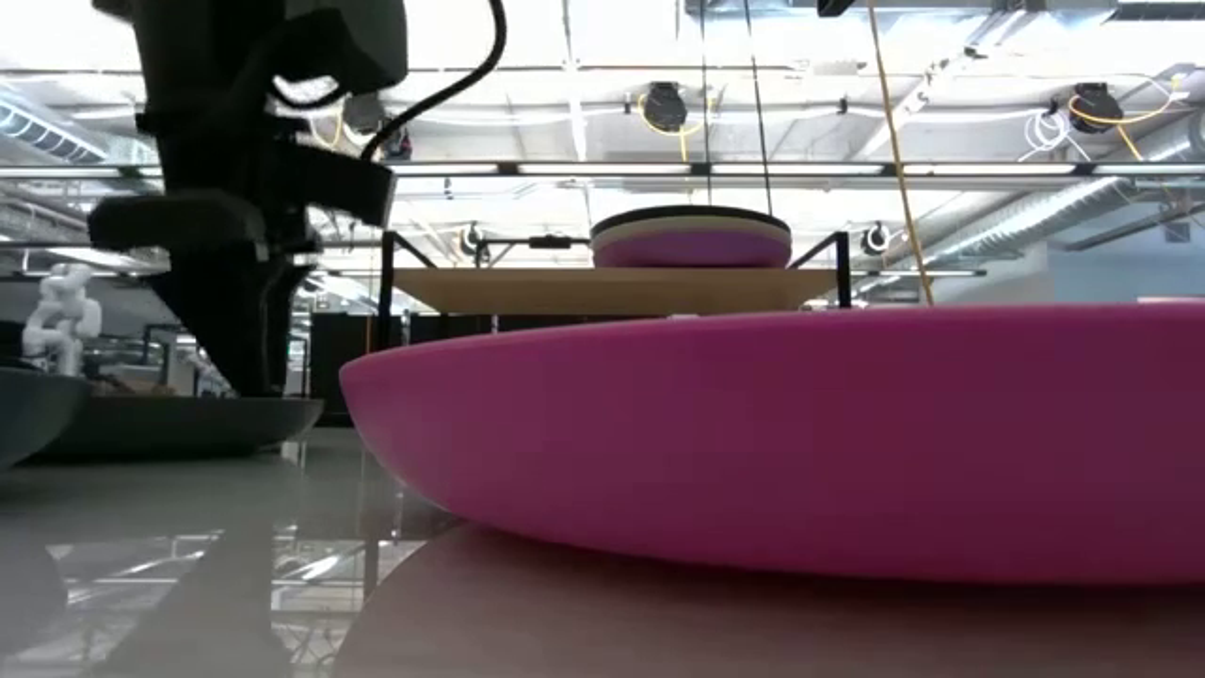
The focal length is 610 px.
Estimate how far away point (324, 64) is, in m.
0.293
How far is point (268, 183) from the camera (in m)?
0.302
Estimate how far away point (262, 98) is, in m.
0.312
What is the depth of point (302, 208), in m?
0.350
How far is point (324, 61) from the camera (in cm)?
29.0
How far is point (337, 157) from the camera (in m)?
0.313
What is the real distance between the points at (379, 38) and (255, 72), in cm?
7.3
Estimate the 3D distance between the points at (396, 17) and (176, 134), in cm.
11.9
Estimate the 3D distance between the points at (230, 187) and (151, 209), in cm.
2.9
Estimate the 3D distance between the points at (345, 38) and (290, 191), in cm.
8.1
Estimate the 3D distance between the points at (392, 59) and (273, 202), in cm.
9.1
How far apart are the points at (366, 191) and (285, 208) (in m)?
0.043
